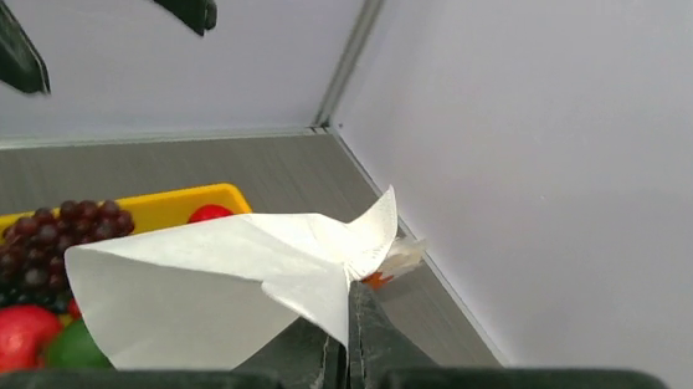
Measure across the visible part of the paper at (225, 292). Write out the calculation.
Physical span ≈ 9.0 cm
Endpoints: (85, 320), (381, 263)
Span in the image = √((381 − 85)² + (320 − 263)²) = 301 px
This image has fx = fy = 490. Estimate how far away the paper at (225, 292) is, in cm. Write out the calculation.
Depth = focal length × physical span / span in the image = 490 × 9.0 / 301 = 14.7 cm
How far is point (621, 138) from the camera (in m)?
0.63
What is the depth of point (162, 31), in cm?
75.9
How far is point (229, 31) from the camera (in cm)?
81.8
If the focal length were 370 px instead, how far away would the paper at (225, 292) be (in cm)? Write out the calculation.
Depth = focal length × physical span / span in the image = 370 × 9.0 / 301 = 11.1 cm
